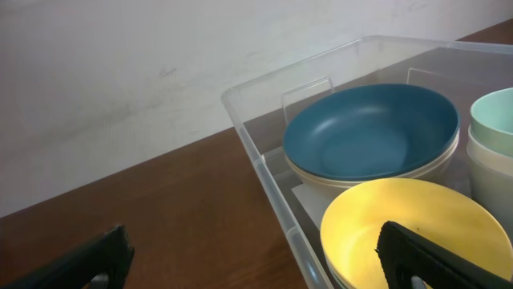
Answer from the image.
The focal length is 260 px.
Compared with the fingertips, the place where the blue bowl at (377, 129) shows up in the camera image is higher.
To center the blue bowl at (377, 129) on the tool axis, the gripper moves 175 mm right and 74 mm down.
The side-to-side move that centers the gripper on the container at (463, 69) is 235 mm right.
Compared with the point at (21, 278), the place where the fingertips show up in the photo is higher.
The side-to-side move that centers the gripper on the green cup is 190 mm right.
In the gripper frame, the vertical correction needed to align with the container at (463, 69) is 21 mm up.
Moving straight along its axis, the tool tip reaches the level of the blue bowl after 279 mm.
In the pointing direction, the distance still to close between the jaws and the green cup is 129 mm.
